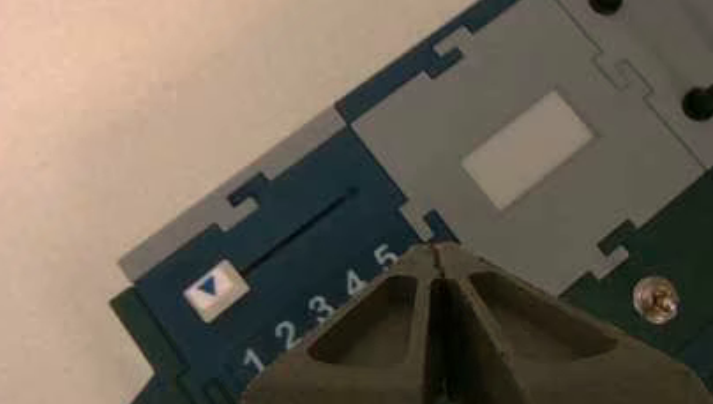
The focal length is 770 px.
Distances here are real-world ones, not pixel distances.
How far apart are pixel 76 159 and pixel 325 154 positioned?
6.04 inches

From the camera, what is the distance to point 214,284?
271 millimetres

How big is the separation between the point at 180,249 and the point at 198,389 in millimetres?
50

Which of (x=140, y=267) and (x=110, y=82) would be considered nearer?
(x=140, y=267)

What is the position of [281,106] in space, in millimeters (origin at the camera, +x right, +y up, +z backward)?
(-37, 48, -383)

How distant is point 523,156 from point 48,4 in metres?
0.260

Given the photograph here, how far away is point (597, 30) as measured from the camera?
0.298 m

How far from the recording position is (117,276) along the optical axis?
1.212ft

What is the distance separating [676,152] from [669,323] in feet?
0.214

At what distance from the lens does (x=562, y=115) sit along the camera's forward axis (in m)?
0.293

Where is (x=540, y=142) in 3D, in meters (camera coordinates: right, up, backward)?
(0.071, 0.023, -0.291)

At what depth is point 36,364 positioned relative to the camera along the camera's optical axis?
0.363 metres

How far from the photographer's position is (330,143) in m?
0.291

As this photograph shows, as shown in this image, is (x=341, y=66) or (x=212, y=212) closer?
(x=212, y=212)

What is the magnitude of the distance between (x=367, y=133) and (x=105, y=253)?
0.155 meters

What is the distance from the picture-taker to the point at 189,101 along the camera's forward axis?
383mm

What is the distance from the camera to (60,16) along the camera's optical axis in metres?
0.392

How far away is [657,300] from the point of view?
10.99 inches

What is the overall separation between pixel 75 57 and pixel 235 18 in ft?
0.273

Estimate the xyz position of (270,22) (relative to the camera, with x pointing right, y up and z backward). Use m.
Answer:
(-0.044, 0.093, -0.391)

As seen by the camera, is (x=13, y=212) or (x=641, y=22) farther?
(x=13, y=212)
